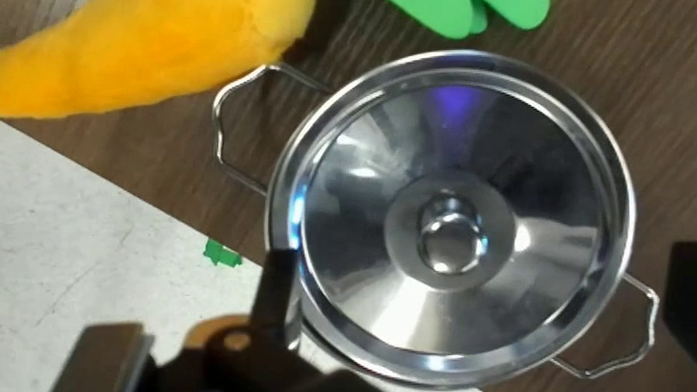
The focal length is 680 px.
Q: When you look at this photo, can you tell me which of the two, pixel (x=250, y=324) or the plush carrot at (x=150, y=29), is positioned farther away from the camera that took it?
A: plush carrot at (x=150, y=29)
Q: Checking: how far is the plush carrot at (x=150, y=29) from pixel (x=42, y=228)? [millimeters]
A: 942
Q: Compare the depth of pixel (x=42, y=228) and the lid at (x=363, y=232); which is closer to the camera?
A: lid at (x=363, y=232)
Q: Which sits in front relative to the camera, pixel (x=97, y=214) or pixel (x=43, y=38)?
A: pixel (x=43, y=38)
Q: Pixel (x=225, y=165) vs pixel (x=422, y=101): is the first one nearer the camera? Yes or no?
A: no
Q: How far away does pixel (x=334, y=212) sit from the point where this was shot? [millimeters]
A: 193
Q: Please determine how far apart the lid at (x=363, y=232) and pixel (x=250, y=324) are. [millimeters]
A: 77
